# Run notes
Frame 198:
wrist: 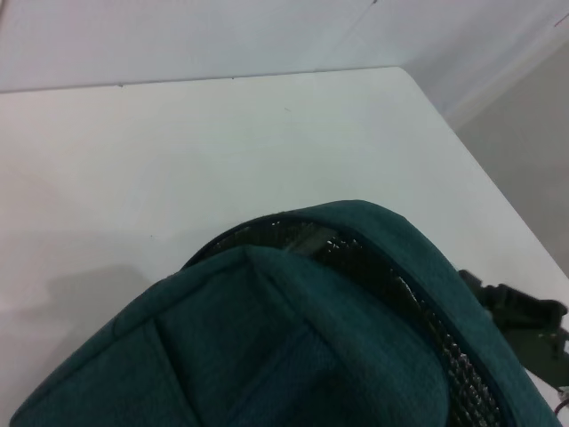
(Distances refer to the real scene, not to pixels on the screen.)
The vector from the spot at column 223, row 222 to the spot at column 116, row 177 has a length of 90 mm.
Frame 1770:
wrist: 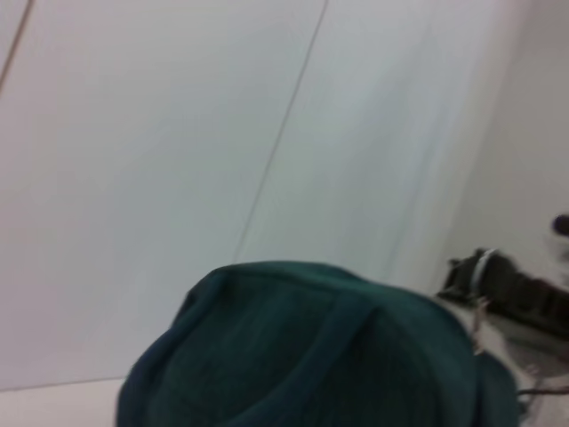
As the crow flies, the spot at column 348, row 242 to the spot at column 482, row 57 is 719 mm.
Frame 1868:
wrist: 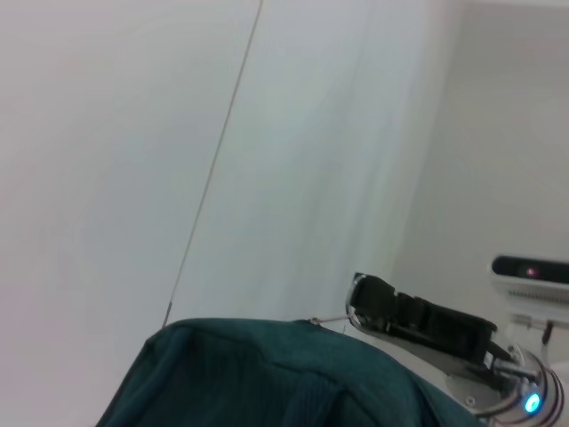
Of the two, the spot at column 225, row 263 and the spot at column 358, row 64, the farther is the spot at column 358, row 64.
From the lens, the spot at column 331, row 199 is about 1075 mm away.
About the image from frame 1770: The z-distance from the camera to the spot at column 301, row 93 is 741 mm.
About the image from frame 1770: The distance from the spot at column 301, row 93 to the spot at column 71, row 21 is 366 mm.
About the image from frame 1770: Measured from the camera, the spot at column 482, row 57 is 1421 mm away.
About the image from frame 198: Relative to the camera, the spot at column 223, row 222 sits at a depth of 437 mm.
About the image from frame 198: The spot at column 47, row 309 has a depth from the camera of 317 mm.
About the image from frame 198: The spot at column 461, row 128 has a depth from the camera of 1648 mm.
